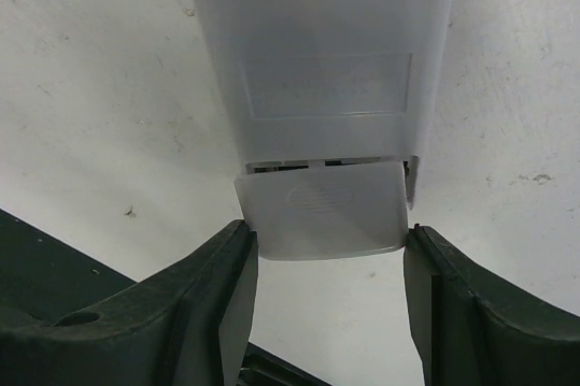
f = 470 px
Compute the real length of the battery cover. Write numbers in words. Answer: two inches
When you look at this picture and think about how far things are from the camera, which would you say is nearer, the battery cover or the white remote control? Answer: the white remote control
